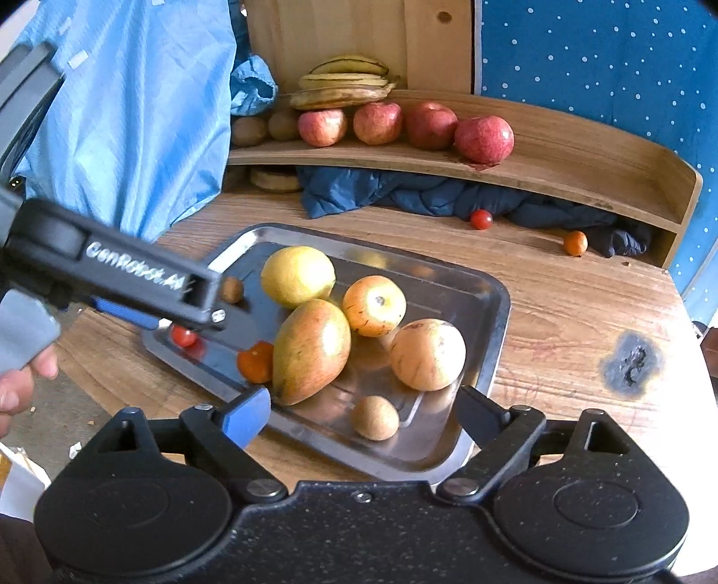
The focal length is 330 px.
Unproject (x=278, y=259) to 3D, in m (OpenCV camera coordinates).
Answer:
(-0.070, -0.041, 0.270)

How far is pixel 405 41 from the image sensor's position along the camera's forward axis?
34.6 cm

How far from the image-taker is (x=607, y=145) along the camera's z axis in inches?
12.60

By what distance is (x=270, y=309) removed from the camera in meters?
0.302

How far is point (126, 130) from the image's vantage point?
0.314m

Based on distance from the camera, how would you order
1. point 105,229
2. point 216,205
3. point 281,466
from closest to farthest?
point 105,229 < point 281,466 < point 216,205

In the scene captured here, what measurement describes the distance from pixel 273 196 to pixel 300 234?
0.497 feet

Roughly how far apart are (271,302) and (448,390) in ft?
0.584

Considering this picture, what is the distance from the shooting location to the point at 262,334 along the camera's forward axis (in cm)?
28.1

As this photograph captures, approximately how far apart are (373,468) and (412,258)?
0.197 meters

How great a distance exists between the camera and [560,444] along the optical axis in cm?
7.9

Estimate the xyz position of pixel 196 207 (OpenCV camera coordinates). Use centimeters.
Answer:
(-25.3, -15.7, 45.2)

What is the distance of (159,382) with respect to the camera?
247 mm

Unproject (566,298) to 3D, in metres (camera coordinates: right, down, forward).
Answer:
(0.197, -0.011, 0.283)

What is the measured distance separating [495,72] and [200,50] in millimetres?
421

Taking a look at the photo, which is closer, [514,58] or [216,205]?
[514,58]

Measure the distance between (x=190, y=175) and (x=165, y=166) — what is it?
43 mm

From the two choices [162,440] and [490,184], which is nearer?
[162,440]

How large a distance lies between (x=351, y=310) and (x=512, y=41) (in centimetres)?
38.7

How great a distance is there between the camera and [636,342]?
0.236 meters

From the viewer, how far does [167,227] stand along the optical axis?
1.376 ft

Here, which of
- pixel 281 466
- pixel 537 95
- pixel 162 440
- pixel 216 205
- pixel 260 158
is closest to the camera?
pixel 162 440
